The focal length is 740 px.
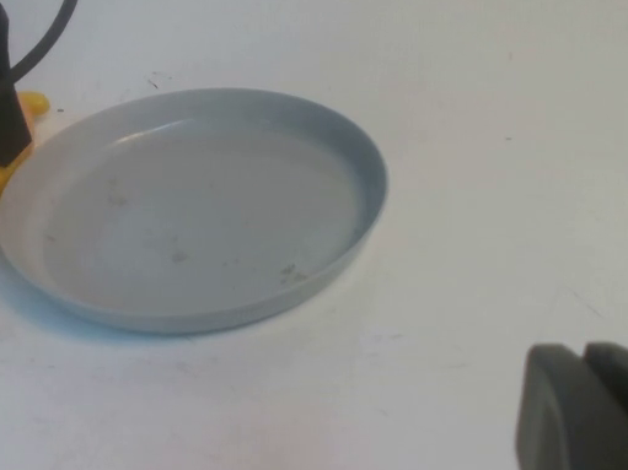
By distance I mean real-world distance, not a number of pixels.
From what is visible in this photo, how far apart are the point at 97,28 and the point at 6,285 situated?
260 millimetres

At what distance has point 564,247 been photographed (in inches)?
13.60

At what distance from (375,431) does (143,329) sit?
0.101m

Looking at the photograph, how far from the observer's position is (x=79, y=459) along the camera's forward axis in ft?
0.846

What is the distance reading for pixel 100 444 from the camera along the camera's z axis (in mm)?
263

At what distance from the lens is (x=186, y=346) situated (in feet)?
0.978

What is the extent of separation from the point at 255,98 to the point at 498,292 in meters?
0.181

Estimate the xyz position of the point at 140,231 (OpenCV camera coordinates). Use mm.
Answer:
(-83, -2, 350)

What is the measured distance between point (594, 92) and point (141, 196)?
274 millimetres

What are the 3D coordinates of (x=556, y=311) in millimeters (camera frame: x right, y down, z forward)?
(101, 32, 314)

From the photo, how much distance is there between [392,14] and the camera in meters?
0.540

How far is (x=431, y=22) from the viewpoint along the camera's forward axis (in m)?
0.528

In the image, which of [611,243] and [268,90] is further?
[268,90]

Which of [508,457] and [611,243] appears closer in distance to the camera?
[508,457]

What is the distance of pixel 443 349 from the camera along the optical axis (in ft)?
0.976

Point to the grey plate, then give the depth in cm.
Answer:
(196, 211), 36.2 cm

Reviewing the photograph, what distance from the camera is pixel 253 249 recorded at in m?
0.339

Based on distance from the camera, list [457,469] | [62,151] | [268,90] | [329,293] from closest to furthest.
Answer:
1. [457,469]
2. [329,293]
3. [62,151]
4. [268,90]
